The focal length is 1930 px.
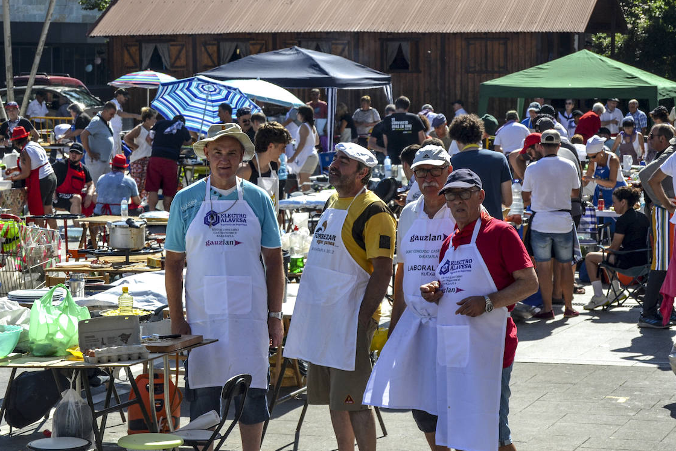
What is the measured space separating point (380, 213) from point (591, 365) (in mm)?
5684

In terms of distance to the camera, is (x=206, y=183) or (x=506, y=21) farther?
(x=506, y=21)

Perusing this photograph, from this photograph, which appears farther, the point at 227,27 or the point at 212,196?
the point at 227,27

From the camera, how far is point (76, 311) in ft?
33.7

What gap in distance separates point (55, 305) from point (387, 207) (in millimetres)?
1858

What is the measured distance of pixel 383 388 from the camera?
9.32 metres

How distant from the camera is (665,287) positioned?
1672 cm

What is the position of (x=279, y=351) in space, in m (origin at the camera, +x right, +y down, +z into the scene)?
(-0.38, 0.83, 12.76)

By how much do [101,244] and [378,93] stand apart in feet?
123

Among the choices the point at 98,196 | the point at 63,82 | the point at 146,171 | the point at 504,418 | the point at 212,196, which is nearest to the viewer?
the point at 504,418

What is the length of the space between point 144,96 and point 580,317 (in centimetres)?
4410

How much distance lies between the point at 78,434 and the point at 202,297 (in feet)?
3.52

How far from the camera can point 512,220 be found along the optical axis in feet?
63.1

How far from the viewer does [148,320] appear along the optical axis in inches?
475

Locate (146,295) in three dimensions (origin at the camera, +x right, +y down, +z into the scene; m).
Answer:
(-1.35, 0.49, 13.56)

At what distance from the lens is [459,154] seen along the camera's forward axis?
17112mm

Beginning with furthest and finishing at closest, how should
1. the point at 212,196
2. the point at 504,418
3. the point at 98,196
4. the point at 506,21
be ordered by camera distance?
1. the point at 506,21
2. the point at 98,196
3. the point at 212,196
4. the point at 504,418

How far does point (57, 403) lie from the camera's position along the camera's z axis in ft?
40.1

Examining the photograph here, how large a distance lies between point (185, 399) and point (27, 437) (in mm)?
1951

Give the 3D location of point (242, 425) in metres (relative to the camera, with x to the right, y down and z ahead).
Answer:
(-0.52, 1.09, 10.50)

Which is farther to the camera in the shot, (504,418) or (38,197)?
(38,197)

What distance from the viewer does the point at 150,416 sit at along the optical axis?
1034cm

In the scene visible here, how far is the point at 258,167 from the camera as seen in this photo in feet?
50.9
